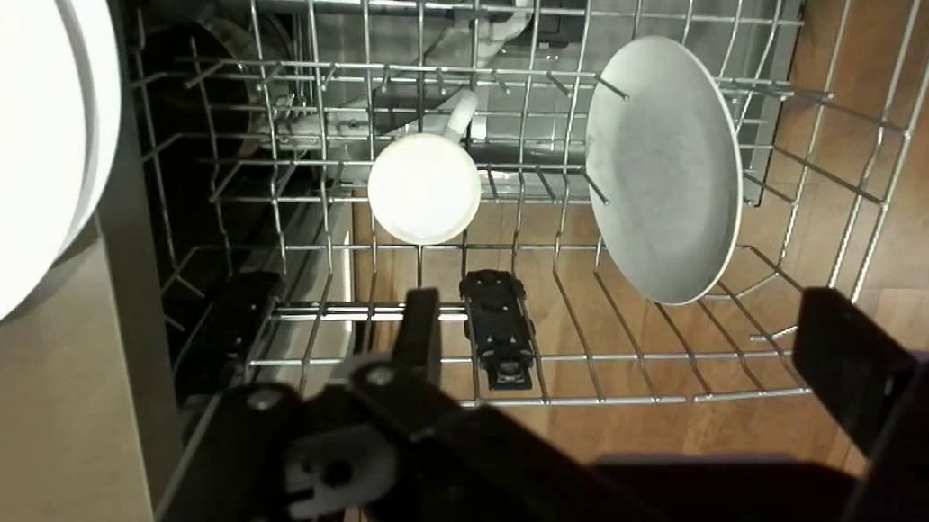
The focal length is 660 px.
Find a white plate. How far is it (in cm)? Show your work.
Pixel: (664, 170)
Edge pixels: (644, 38), (684, 302)
Apparent size = sqrt((684 - 644)^2 + (302 - 38)^2) = 267 px
Actual size: about 19.6 cm
Depth = focal length * actual size / apparent size = 660 * 19.6 / 267 = 48.4 cm
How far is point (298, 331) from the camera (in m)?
0.57
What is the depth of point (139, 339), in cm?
27.3
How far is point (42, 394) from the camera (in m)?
0.26
